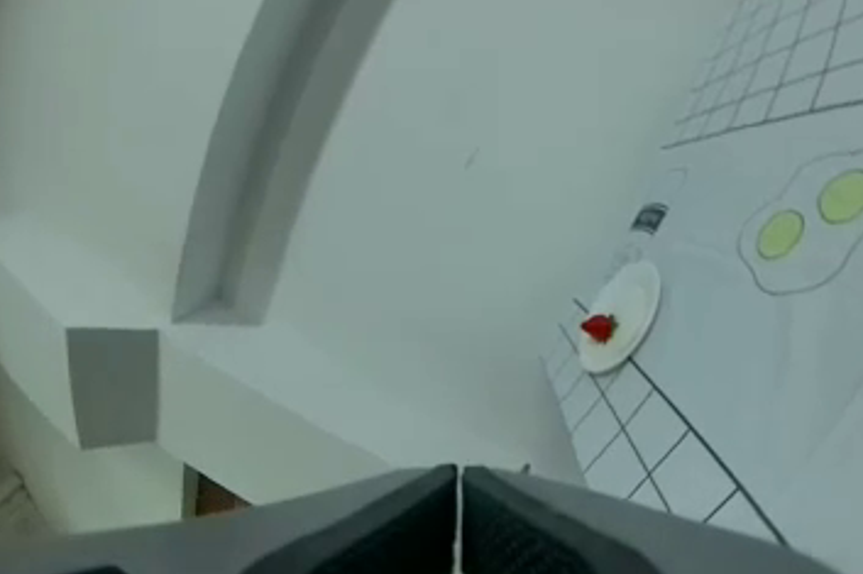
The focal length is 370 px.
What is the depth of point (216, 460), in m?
0.76
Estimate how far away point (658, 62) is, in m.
0.55
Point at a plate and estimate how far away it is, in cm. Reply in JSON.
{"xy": [627, 313], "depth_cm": 45.1}
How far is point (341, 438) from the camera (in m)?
0.69
